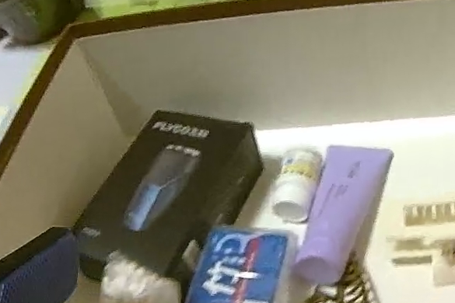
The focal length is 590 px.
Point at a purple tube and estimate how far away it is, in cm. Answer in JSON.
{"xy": [344, 209], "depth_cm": 34.9}
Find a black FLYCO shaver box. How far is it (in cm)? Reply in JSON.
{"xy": [169, 186], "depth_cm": 36.3}
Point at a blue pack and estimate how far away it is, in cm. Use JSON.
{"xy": [239, 290], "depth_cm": 31.2}
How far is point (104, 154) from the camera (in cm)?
43.1
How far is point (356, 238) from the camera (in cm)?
35.6
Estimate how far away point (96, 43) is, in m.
0.404
